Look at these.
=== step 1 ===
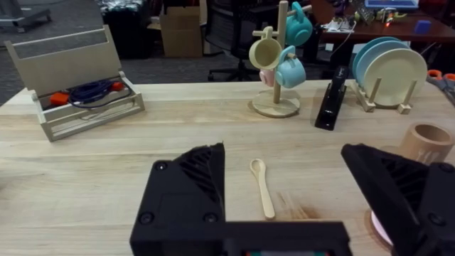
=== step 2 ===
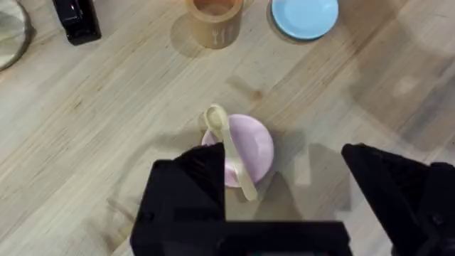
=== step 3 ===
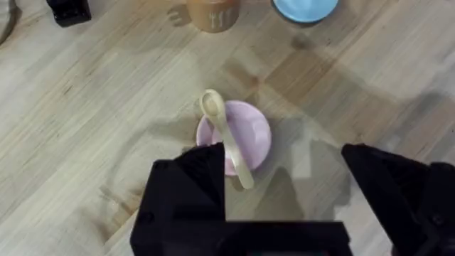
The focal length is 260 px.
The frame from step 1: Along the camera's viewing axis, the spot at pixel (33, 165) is 41.7 centimetres out.
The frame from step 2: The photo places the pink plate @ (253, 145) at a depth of 29.0 centimetres.
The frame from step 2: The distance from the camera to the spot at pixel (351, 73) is 31.1 centimetres.
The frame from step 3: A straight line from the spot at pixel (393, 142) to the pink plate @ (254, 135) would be 16.1 centimetres long.
